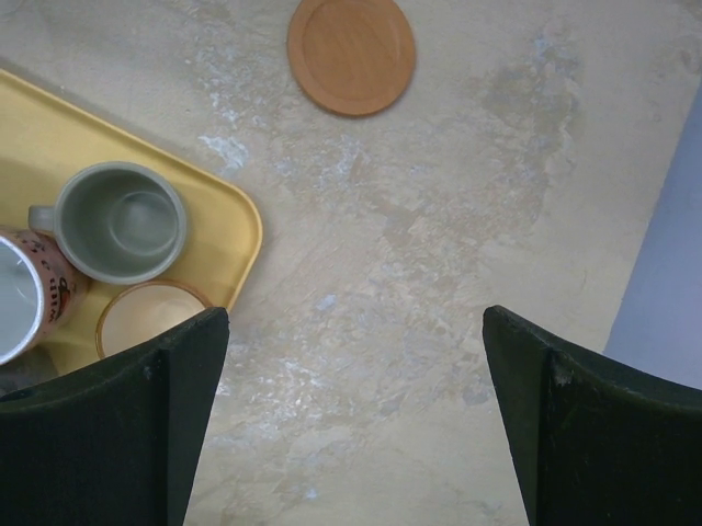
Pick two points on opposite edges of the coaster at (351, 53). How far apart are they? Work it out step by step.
Physical size ≈ 8.9 cm
Edge pixels: (289, 58), (415, 58)
Apparent size = 415 - 289 = 126 px
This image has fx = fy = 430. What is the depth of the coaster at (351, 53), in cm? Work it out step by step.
Distance = focal length · physical size / apparent size = 430 · 8.9 / 126 = 30.4 cm
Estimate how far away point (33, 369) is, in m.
0.250
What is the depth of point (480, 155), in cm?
33.1
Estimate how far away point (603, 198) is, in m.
0.359
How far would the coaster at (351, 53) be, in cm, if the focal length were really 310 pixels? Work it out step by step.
Distance = focal length · physical size / apparent size = 310 · 8.9 / 126 = 21.9 cm
